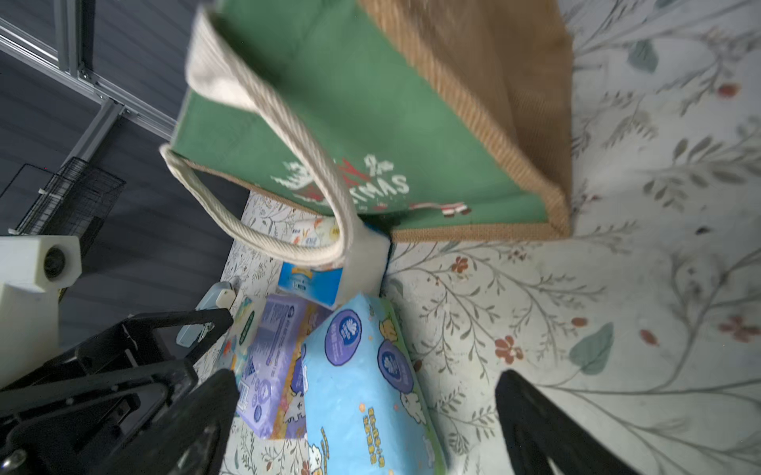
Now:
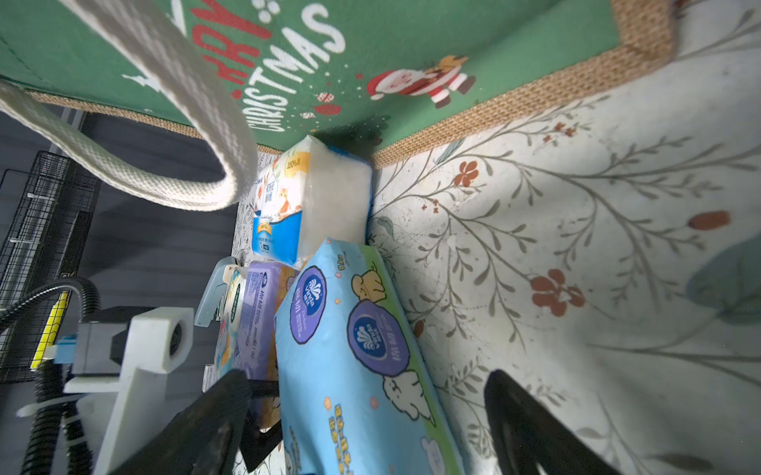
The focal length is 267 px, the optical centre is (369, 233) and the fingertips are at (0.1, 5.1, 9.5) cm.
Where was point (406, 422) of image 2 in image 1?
[414, 423]
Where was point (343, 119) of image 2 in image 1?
[383, 211]
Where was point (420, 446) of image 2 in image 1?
[422, 440]
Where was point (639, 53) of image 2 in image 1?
[555, 229]
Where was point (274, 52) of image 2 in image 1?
[367, 185]
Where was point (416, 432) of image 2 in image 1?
[419, 431]
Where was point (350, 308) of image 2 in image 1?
[379, 344]
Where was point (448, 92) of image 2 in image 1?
[453, 211]
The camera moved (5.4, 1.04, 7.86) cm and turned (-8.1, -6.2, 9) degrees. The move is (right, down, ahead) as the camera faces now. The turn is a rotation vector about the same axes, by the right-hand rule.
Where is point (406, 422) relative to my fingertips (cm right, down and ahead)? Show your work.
Match in image 1: (414, 423)
Lens distortion: small
Without the rotation = (414, 423) rotated by (8.1, 6.2, -9) degrees = (464, 365)
Parallax in x = 464 - 406 = 58 px
Pixels from centre = 464 - 369 = 95 px
Depth = (focal length * move right - pixels from centre * move ahead) / parallax = (267 * 5.4 - 95 * 7.86) / 58 = (1441.8 - 746.7) / 58 = 695.1 / 58 = 12.0 cm
Right of the camera ~ 1.7 cm
Down from the camera ~ 8.0 cm
Offset = (right, down, depth) - fingertips = (1.7, 8.0, 12.0) - (0.1, 5.1, 9.5) = (1.6, 2.9, 2.5) cm
Between the fingers? no
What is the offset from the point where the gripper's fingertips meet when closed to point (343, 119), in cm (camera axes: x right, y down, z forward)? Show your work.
Match in image 1: (383, 211)
Lens distortion: small
Without the rotation = (383, 211) rotated by (8.1, 6.2, -9) degrees = (406, 168)
Parallax in x = 406 - 343 = 63 px
Pixels from centre = 406 - 369 = 37 px
Depth = (focal length * move right - pixels from centre * move ahead) / parallax = (267 * 5.4 - 37 * 7.86) / 63 = (1441.8 - 290.82) / 63 = 1150.98 / 63 = 18.3 cm
Right of the camera ~ -1.7 cm
Down from the camera ~ -7.3 cm
Offset = (right, down, depth) - fingertips = (-1.7, -7.3, 18.3) - (0.1, 5.1, 9.5) = (-1.8, -12.4, 8.8) cm
Between the fingers? no
